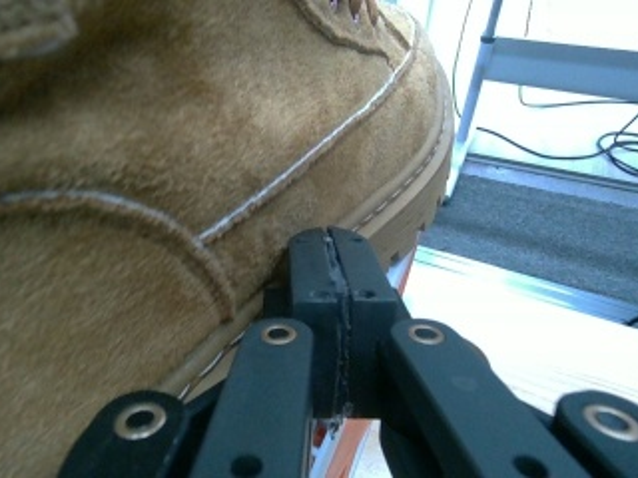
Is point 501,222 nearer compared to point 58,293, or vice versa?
point 58,293

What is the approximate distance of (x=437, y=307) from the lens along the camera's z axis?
14.23 inches

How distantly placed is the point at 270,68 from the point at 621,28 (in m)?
1.87

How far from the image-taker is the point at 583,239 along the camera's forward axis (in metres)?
1.30

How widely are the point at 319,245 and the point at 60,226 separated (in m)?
0.05

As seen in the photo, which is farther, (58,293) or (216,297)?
(216,297)

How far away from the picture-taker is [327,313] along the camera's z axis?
7.6 centimetres

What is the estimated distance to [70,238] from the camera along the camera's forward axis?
74 mm

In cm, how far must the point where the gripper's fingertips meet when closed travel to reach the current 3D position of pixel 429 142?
7.6

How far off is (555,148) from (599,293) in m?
0.67

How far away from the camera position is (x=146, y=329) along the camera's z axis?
9.1cm

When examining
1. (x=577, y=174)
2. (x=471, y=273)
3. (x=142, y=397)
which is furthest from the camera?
(x=577, y=174)

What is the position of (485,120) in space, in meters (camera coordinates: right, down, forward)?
(0.655, -0.470, 1.761)

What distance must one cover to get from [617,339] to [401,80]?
308 millimetres

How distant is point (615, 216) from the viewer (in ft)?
4.51

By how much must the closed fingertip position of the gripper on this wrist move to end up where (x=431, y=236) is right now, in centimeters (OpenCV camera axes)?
(33.0, -1.5, 119.8)

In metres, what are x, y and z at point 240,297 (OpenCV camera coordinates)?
(-0.018, 0.013, 0.097)

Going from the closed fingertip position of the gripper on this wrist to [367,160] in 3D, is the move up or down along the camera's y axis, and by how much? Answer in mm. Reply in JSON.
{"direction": "up", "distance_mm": 31}

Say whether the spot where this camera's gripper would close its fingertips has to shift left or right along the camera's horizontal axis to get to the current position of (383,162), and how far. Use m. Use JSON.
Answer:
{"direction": "right", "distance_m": 0.020}

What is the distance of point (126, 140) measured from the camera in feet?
0.26

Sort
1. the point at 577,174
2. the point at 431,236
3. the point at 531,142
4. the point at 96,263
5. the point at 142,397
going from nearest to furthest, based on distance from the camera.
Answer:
the point at 142,397 → the point at 96,263 → the point at 431,236 → the point at 577,174 → the point at 531,142

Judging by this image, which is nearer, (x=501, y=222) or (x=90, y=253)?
(x=90, y=253)

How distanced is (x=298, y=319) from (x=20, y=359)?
0.05 m

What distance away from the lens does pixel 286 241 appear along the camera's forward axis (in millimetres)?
98

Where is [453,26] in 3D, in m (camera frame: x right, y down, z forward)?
(0.531, -0.844, 1.753)

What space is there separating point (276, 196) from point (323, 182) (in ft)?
0.06

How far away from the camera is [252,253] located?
3.84 inches
